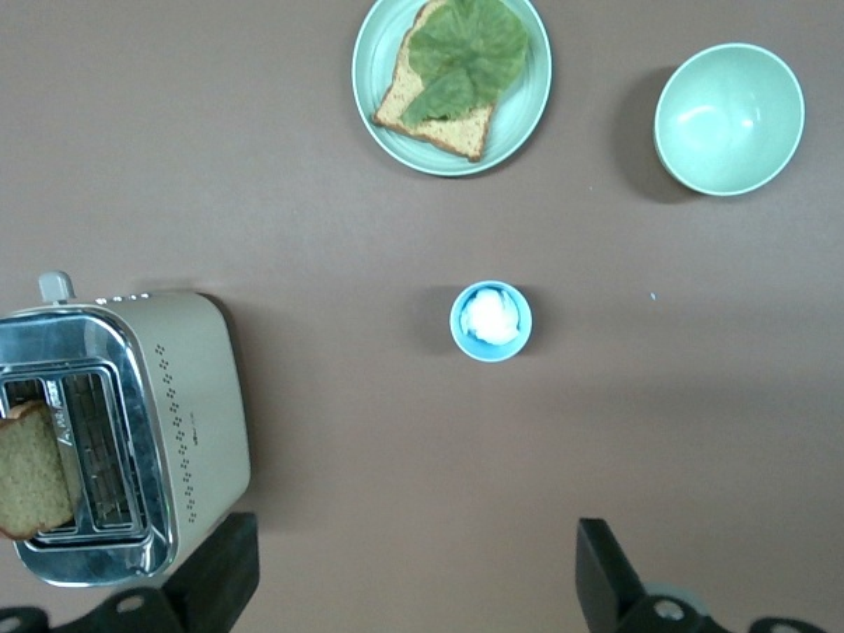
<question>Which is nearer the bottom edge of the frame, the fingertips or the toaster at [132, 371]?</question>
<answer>the fingertips</answer>
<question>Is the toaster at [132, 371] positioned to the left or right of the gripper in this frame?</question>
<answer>left</answer>
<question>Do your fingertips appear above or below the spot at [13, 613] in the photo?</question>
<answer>above</answer>
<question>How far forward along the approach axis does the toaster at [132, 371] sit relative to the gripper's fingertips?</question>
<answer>28.5 centimeters</answer>
